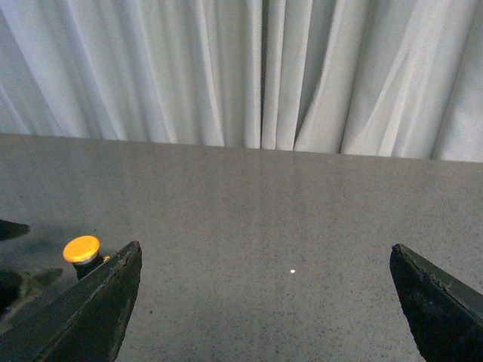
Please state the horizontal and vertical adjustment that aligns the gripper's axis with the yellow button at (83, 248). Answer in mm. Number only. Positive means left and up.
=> (+180, -152)
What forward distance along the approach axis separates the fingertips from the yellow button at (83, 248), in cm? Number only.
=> 17
